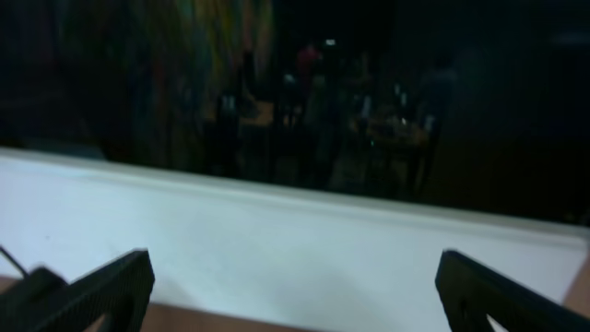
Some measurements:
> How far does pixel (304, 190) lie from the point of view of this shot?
~71.8 cm
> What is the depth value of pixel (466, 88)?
~60.6 cm
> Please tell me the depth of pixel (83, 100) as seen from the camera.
~69.6 cm
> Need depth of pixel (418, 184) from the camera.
~69.0 cm
